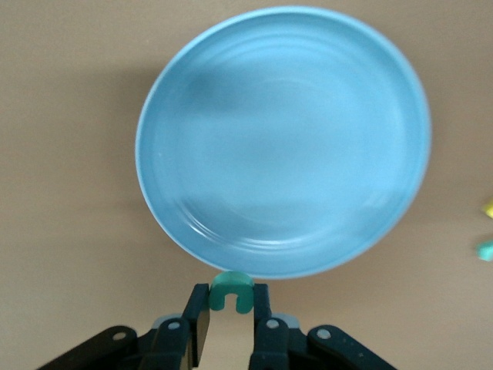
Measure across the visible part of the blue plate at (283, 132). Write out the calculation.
Physical size: about 19.4 cm
Edge pixels: (136, 142), (430, 142)
Size in pixels = 430 - 136 = 294 px
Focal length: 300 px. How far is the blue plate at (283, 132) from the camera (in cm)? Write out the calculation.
Depth = focal length * physical size / size in pixels = 300 * 19.4 / 294 = 19.8 cm
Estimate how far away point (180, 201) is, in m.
0.231
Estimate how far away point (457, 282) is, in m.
0.307
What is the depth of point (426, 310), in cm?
32.7
